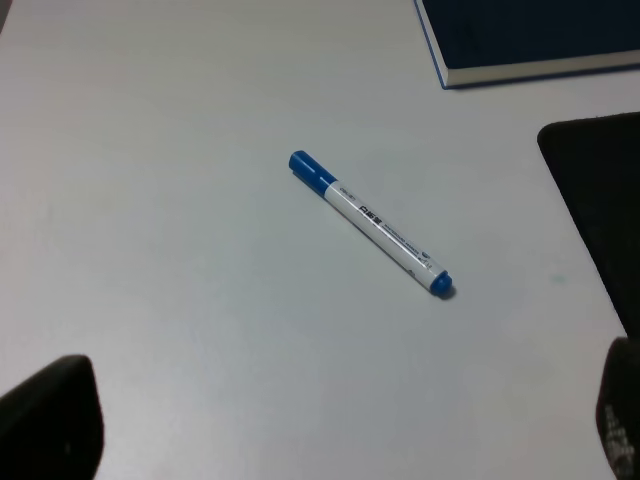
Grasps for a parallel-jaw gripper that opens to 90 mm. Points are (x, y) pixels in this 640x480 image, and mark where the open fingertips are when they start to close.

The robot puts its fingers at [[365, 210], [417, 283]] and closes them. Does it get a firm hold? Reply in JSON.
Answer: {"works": false, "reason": "too_narrow"}

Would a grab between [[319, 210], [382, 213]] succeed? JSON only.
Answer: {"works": false, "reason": "slips"}

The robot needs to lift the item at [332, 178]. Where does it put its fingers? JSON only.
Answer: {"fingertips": [[346, 239], [385, 208]]}

